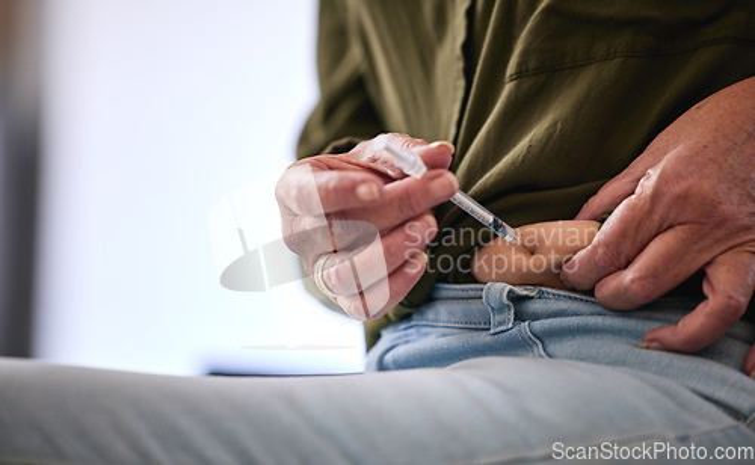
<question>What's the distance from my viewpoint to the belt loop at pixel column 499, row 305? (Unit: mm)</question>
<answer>around 717 millimeters</answer>
